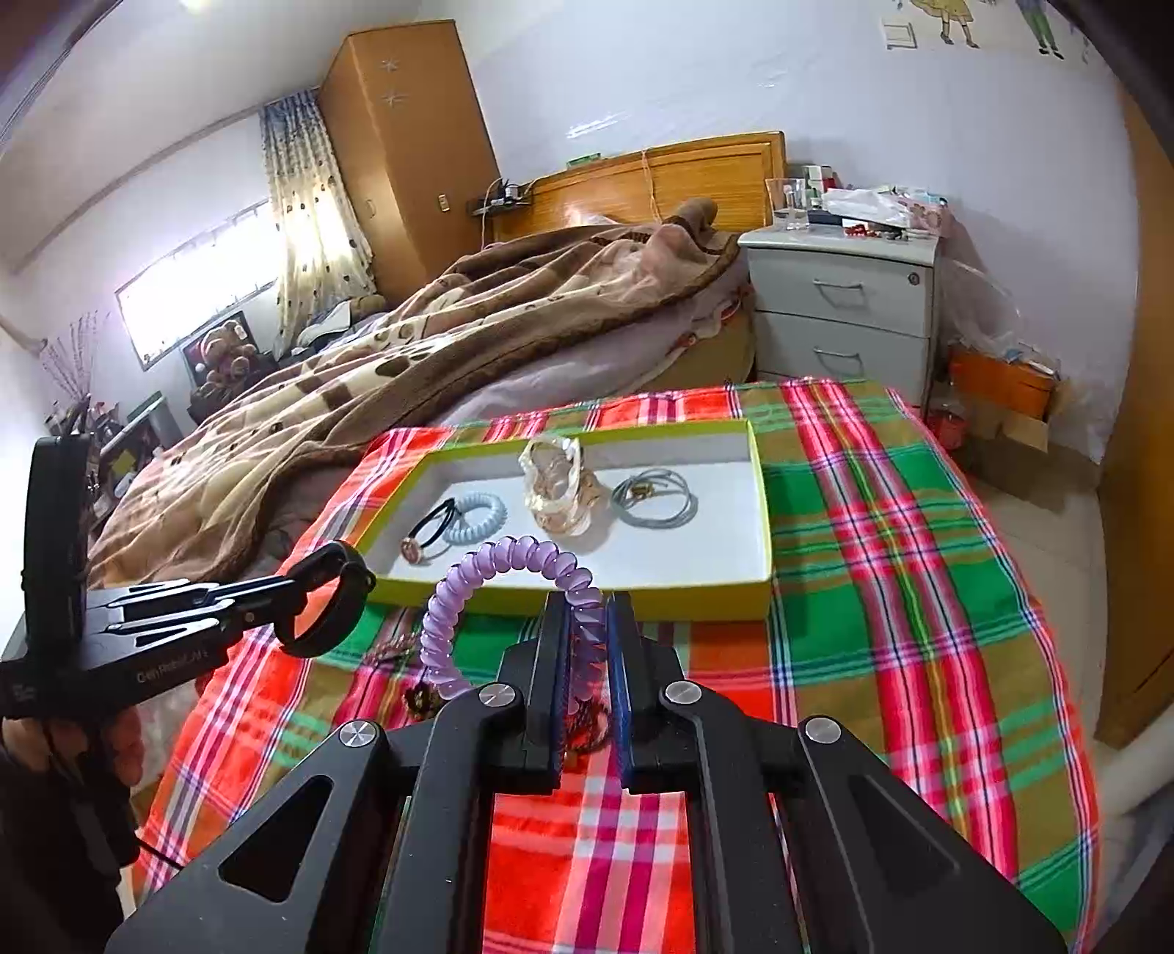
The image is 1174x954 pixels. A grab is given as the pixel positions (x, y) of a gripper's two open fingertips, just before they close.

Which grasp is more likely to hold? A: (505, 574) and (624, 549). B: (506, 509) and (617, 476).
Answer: B

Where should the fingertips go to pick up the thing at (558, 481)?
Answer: [[517, 500], [605, 474]]

